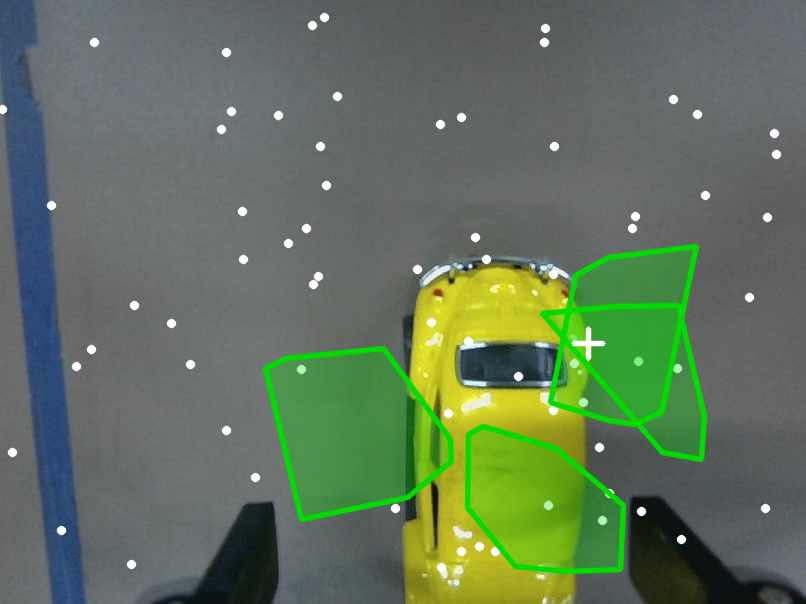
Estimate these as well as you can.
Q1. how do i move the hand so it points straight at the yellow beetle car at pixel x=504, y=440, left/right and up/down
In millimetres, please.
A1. Right: 12mm / up: 27mm.

